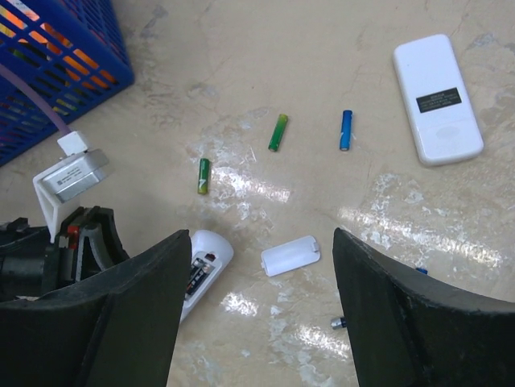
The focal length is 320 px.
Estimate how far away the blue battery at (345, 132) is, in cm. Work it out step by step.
True size ≈ 4.5 cm
Edge pixels: (344, 150), (348, 109)
Size in pixels = sqrt((348 - 344)^2 + (150 - 109)^2) = 41 px
Depth = focal length * true size / size in pixels = 320 * 4.5 / 41 = 35.1 cm
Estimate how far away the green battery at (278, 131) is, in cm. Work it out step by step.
True size ≈ 4.5 cm
Edge pixels: (272, 151), (284, 114)
Size in pixels = sqrt((284 - 272)^2 + (151 - 114)^2) = 39 px
Depth = focal length * true size / size in pixels = 320 * 4.5 / 39 = 36.9 cm
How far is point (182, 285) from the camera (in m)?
0.133
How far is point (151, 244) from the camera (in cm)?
38.7
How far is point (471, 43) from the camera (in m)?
0.322
